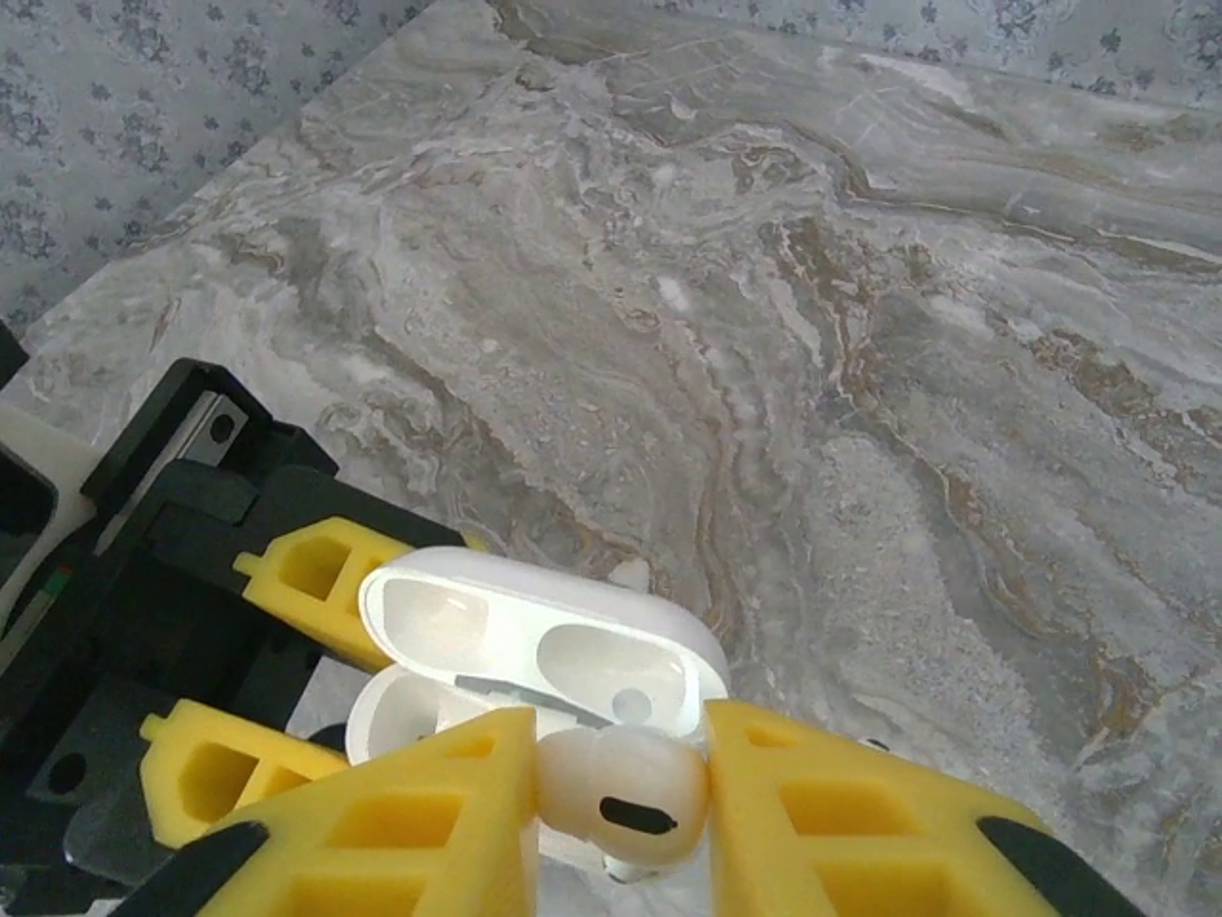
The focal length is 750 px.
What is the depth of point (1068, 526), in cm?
31.9
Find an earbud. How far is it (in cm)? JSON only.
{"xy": [621, 788], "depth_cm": 8.1}
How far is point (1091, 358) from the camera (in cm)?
35.9
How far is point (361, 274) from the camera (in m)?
0.51
